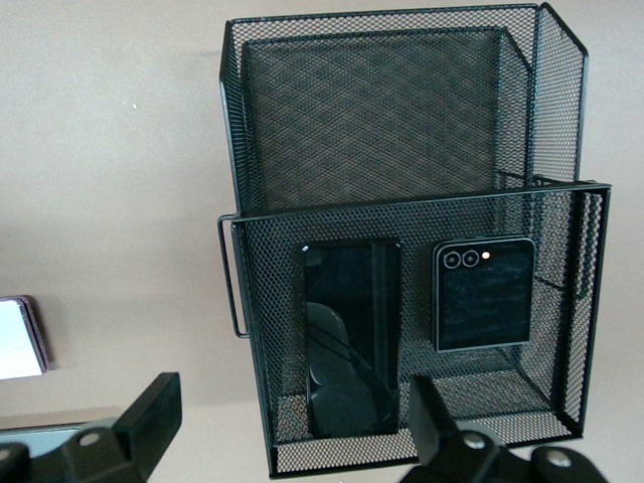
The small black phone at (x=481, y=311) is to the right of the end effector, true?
Yes.
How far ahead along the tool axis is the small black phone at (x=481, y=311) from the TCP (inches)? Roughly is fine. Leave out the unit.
5
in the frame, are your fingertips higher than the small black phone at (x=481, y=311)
No.
